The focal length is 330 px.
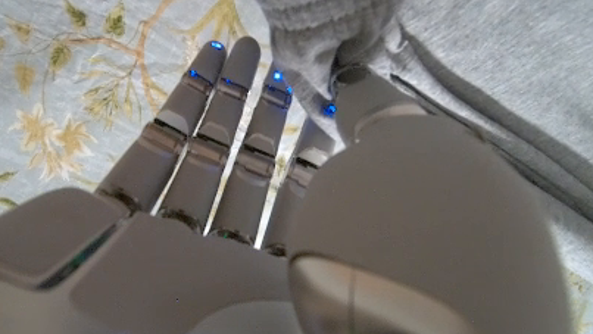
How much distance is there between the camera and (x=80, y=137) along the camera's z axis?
43.6cm

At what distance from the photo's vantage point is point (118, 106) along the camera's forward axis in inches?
17.16

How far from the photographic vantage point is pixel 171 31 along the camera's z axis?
1.384 ft

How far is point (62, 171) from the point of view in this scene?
17.53 inches

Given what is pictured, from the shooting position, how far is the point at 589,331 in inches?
34.02

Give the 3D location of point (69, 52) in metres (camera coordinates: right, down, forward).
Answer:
(-0.303, -0.142, 0.399)

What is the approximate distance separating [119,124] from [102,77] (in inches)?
2.52

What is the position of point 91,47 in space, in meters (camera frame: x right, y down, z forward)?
(-0.275, -0.148, 0.404)

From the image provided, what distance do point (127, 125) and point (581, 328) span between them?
3.488 ft

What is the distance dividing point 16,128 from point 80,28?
16.2 centimetres

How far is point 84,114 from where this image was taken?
42.8cm

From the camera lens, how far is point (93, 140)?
0.442 meters

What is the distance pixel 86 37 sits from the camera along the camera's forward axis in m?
0.398

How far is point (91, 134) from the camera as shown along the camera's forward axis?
0.440m

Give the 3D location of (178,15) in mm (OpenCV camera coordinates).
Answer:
(-159, -188, 418)

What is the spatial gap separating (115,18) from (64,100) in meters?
0.129
